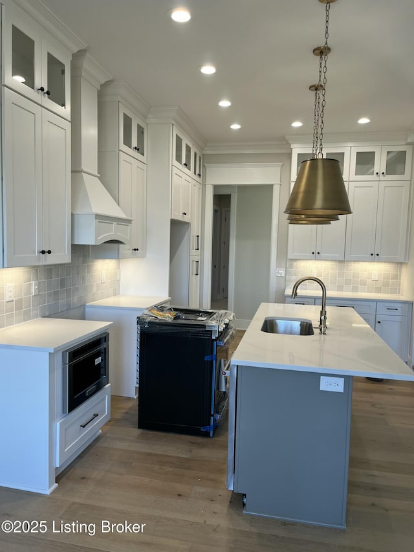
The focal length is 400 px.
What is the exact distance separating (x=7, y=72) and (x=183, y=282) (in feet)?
11.2

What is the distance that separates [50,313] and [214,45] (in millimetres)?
2454

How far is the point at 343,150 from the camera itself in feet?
17.1

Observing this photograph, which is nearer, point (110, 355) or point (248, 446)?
point (248, 446)

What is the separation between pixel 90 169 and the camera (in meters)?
3.40

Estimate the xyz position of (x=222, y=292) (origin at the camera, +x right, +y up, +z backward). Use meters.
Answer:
(0.37, -0.38, -9.37)

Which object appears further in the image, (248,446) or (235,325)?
(235,325)

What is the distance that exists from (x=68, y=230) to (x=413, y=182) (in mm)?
4253

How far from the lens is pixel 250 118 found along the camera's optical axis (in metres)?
4.62

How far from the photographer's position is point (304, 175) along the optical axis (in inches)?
97.6

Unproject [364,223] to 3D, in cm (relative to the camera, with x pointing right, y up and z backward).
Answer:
(208, 69, -523)

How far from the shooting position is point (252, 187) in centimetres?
690

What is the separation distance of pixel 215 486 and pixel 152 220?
2925mm

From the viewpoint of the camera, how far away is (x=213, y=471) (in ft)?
8.70

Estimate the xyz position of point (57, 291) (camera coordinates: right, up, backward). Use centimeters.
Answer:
(-127, -13, -337)

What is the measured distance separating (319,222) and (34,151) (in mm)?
2094

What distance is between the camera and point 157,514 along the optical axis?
2209 mm

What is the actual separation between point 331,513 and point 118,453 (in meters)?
1.49

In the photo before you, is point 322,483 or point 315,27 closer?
point 322,483

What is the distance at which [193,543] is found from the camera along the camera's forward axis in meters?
2.00

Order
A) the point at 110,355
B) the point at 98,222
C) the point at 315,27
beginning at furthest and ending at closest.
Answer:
1. the point at 110,355
2. the point at 98,222
3. the point at 315,27

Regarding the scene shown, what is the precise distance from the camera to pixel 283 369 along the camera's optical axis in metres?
2.12

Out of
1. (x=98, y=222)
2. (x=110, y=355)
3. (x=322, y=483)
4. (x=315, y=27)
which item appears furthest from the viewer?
(x=110, y=355)
